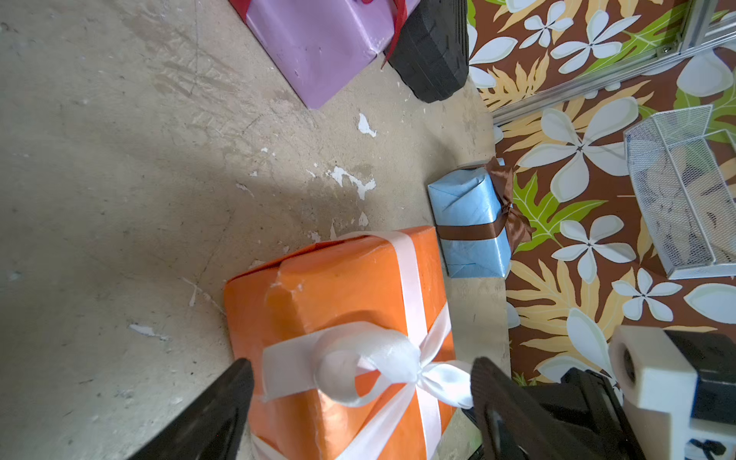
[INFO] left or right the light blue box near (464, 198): right
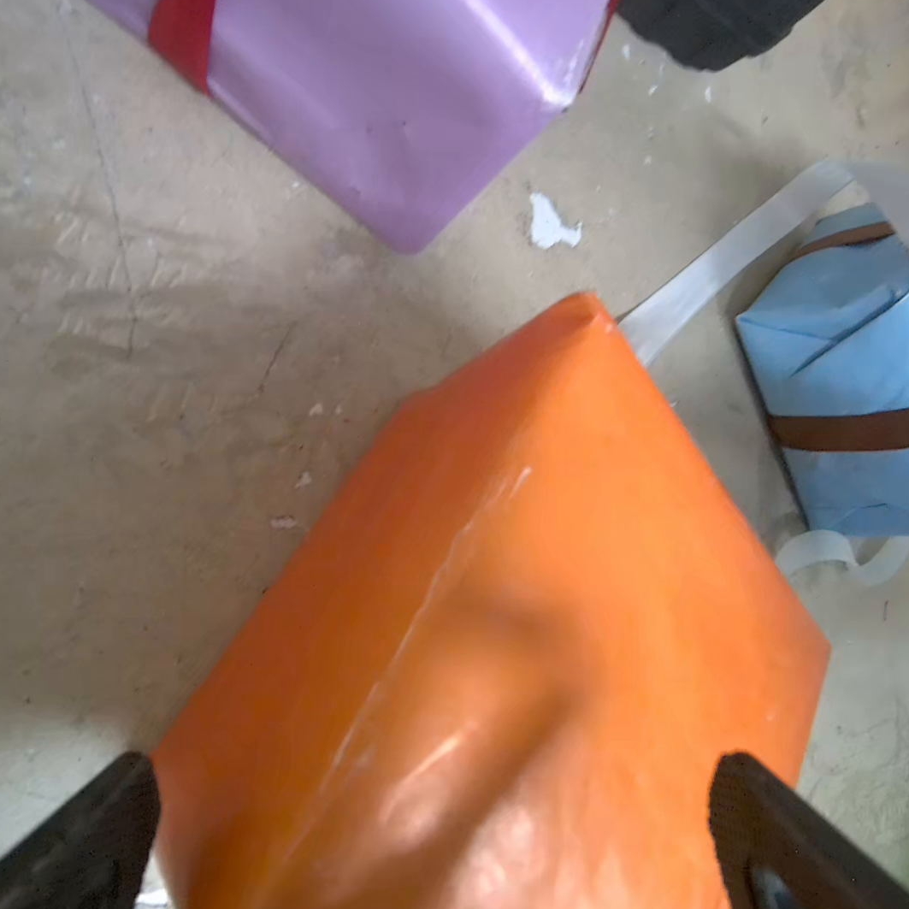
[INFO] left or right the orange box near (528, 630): right
